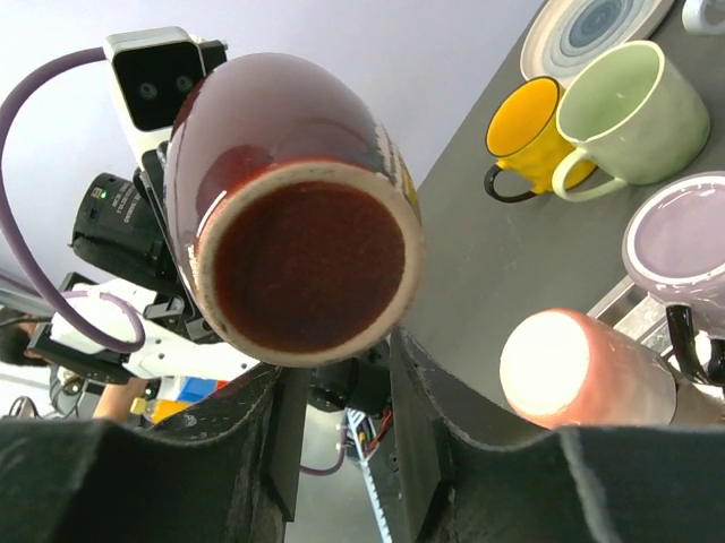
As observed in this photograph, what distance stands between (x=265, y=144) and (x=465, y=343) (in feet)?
1.500

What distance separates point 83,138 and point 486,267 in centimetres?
57.1

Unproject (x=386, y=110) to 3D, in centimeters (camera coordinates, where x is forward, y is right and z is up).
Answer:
(69.4, 3.8, 25.9)

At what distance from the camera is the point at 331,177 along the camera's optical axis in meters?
0.071

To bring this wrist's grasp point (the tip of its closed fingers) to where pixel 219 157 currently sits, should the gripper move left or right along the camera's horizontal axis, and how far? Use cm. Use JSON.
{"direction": "left", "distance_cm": 2.2}

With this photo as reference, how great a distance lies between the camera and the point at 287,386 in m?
0.097

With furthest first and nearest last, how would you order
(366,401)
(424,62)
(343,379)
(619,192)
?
(424,62) → (366,401) → (343,379) → (619,192)

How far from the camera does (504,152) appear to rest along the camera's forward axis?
450 millimetres

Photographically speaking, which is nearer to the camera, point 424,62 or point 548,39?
point 548,39

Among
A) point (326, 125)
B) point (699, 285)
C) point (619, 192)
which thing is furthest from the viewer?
point (619, 192)

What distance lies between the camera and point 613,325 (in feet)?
1.190

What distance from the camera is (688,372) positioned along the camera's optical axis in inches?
10.55

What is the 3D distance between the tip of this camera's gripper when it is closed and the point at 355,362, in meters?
0.396

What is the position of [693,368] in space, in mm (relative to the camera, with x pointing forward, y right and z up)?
(263, 199, -56)

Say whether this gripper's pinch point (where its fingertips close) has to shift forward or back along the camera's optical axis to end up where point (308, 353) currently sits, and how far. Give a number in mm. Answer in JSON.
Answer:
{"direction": "back", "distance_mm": 61}

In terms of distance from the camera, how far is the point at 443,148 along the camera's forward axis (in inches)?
29.33

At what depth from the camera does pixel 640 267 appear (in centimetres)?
27.2

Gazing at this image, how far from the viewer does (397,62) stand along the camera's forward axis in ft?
2.173

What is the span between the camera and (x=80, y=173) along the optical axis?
630 mm

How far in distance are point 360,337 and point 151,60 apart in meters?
0.194

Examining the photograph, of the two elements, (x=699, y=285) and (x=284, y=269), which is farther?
(x=699, y=285)

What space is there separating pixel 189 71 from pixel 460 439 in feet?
0.741

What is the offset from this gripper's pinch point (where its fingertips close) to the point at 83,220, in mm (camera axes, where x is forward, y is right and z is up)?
(118, -166, 54)

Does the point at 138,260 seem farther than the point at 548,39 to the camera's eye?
No

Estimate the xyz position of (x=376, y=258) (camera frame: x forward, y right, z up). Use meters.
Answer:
(0.081, 0.003, 0.003)

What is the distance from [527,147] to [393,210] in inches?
15.05

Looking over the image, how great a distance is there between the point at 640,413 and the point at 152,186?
32.1cm
